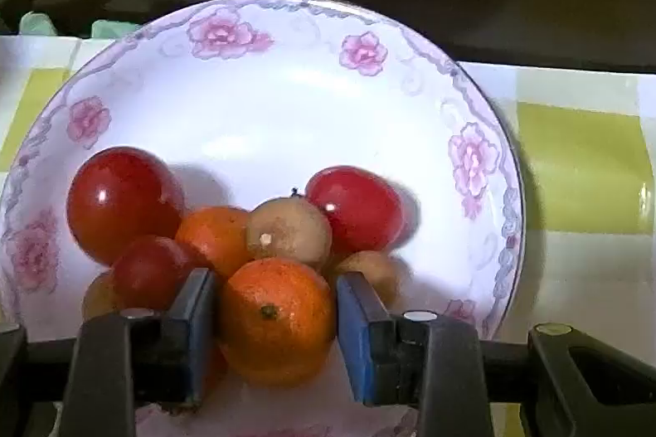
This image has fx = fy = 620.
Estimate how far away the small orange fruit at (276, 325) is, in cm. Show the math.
True span: about 3.2 cm
Edge pixels: (276, 258), (276, 386)
Span in the image = 386 - 258 = 128 px
Depth = focal length * true span / span in the image = 620 * 3.2 / 128 = 15.5 cm
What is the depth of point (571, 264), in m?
0.21
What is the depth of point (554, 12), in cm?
22.8
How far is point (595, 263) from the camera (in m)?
0.21
